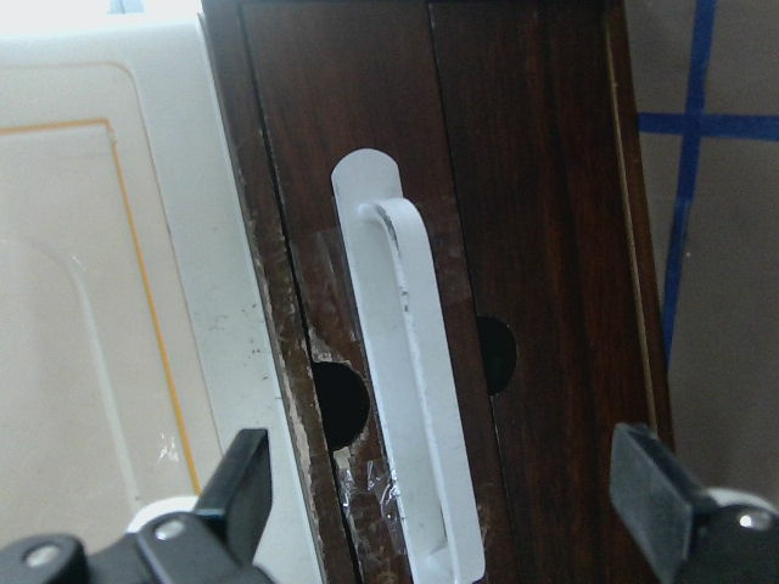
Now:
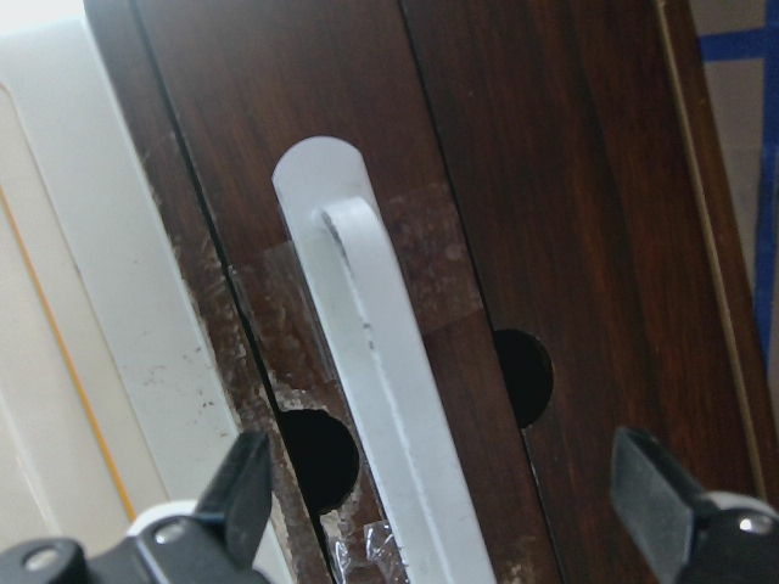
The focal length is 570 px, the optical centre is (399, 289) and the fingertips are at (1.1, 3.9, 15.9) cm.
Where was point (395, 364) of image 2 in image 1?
[422, 324]
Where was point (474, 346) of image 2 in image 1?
[462, 326]
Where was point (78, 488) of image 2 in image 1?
[144, 410]
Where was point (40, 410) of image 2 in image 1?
[124, 344]
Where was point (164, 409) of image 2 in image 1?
[222, 352]
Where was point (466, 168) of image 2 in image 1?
[469, 188]
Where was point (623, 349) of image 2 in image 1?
[568, 341]
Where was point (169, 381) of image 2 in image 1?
[229, 329]
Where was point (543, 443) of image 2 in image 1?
[505, 409]
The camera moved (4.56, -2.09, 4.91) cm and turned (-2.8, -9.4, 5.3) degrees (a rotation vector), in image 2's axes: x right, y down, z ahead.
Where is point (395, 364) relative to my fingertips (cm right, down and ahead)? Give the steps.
In image 1: (422, 324)
Lens distortion: small
Corrected for the turn = (422, 324) rotated by (2.8, 9.4, -5.3) degrees = (519, 290)
Shift in x = 519 - 395 = 124 px
Pixels from centre = 519 - 399 = 120 px
Depth = (focal length * move right - pixels from centre * move ahead) / shift = (570 * 4.56 - 120 * 4.91) / 124 = (2599.2 - 589.2) / 124 = 2010 / 124 = 16.2 cm
Right of the camera = (x - centre x) * depth / focal length = (395 - 399) * 16.2 / 570 = -0.1 cm
Down from the camera = (y - centre y) * depth / focal length = (364 - 289) * 16.2 / 570 = 2.1 cm
From the fingertips = (right, down, depth) - fingertips = (-0.1, 2.1, 16.2) - (1.1, 3.9, 15.9) = (-1.2, -1.8, 0.3) cm
Between the fingers? maybe
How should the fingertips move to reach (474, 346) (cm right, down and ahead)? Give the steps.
In image 1: (462, 326)
Lens distortion: small
Corrected for the turn = (462, 326) rotated by (2.8, 9.4, -5.3) degrees = (561, 288)
Shift in x = 561 - 474 = 87 px
Pixels from centre = 561 - 399 = 162 px
Depth = (focal length * move right - pixels from centre * move ahead) / shift = (570 * 4.56 - 162 * 4.91) / 87 = (2599.2 - 795.42) / 87 = 1803.78 / 87 = 20.7 cm
Right of the camera = (x - centre x) * depth / focal length = (474 - 399) * 20.7 / 570 = 2.7 cm
Down from the camera = (y - centre y) * depth / focal length = (346 - 289) * 20.7 / 570 = 2.1 cm
From the fingertips = (right, down, depth) - fingertips = (2.7, 2.1, 20.7) - (1.1, 3.9, 15.9) = (1.6, -1.8, 4.8) cm
Between the fingers? no
